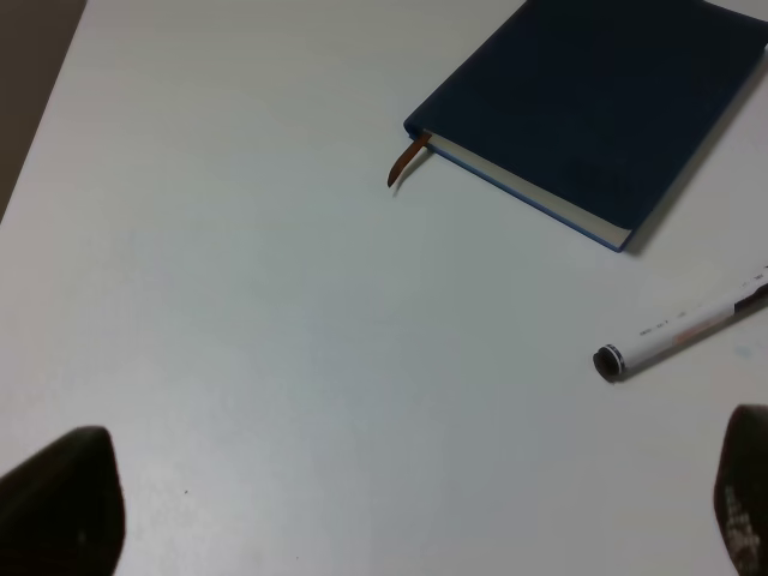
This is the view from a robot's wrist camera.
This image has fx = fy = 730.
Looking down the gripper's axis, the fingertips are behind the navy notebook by 0.352 m.
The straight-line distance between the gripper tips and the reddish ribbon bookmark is 0.338 m.
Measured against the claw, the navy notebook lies right.
